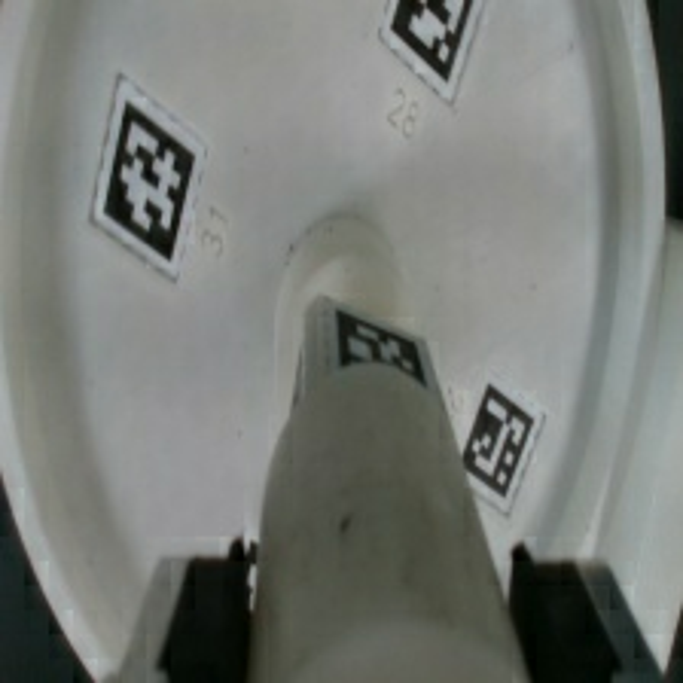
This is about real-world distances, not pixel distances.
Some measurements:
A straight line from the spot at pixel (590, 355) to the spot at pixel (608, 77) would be 5.2 cm long.
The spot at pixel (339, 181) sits 14.6 cm from the camera.
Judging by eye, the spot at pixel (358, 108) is 14.2 cm from the camera.
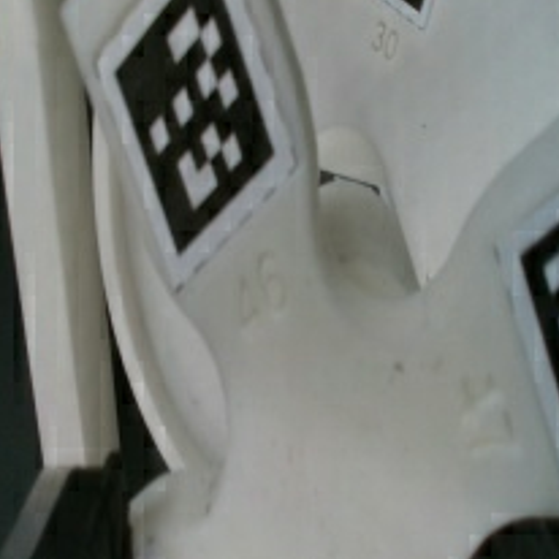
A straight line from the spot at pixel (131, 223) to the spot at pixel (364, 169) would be 10.3 cm long.
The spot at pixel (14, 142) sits 16.8 cm from the camera.
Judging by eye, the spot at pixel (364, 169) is 15.7 cm from the camera.
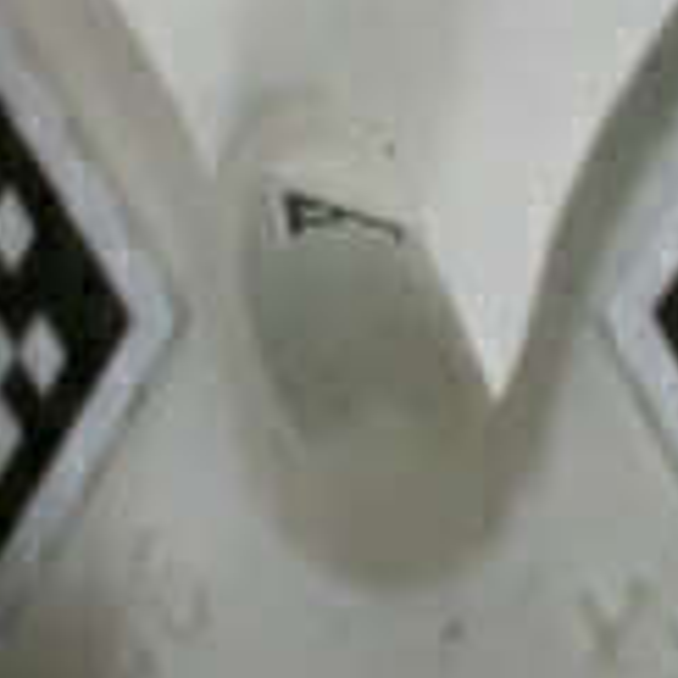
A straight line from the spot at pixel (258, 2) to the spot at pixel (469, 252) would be 5.4 cm long.
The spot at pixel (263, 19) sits 17.0 cm from the camera.
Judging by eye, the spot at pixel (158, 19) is 16.9 cm from the camera.
